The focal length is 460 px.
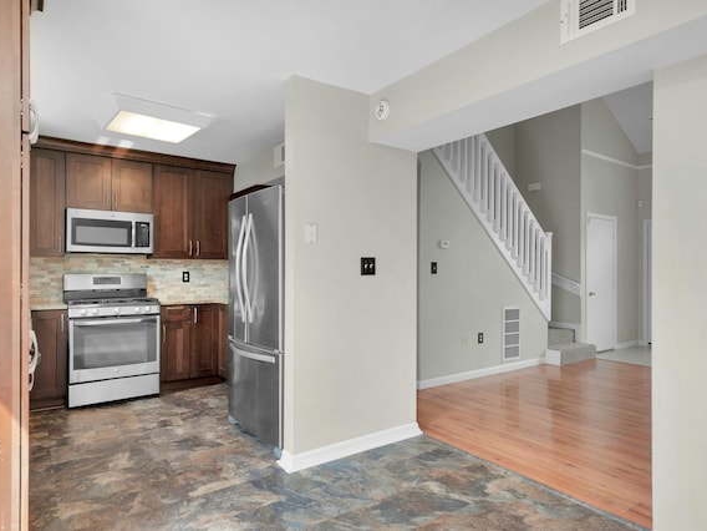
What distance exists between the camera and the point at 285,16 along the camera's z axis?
7.46ft

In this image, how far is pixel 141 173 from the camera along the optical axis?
187 inches

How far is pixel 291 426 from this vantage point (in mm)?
2911

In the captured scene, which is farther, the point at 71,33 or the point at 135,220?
the point at 135,220

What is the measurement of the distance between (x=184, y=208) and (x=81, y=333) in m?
1.64

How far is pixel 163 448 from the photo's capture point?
10.5ft

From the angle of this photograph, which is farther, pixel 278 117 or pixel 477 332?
pixel 477 332

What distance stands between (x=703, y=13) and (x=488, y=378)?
13.5ft

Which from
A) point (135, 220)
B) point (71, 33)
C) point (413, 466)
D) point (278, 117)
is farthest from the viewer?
point (135, 220)

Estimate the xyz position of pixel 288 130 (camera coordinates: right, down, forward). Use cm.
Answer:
(-42, -87, 297)

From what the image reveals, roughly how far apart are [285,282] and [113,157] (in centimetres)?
281

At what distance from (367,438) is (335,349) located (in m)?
0.68

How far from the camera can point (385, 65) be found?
2818 mm

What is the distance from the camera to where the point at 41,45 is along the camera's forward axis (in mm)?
2521

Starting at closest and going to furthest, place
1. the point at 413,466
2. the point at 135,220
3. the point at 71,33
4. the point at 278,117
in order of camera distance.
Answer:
the point at 71,33 → the point at 413,466 → the point at 278,117 → the point at 135,220

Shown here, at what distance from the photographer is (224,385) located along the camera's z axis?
494 cm

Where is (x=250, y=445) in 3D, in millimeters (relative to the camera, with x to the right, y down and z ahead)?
(-726, 1269, 3253)

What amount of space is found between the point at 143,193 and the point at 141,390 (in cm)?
199

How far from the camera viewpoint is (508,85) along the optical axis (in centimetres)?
235

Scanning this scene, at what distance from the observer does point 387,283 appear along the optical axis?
336 cm

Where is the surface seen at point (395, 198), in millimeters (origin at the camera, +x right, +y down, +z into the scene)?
(303, -487, 3407)

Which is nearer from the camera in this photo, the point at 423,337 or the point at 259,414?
the point at 259,414

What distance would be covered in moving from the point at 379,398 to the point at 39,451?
7.72 ft
